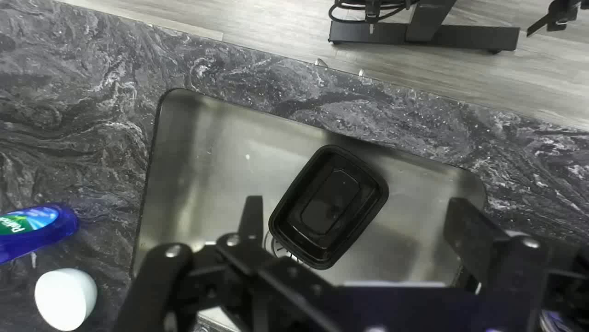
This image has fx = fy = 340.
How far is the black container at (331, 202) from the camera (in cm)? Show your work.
Real size ≈ 16.3 cm
Opposite edges: (293, 181), (362, 233)
Size in pixels = √((362 - 293)² + (233 - 181)²) = 86 px
Distance = focal length · real size / size in pixels = 340 · 16.3 / 86 = 64.4 cm
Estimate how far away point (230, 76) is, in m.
0.530
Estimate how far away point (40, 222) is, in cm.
62.6
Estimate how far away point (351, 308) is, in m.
0.075
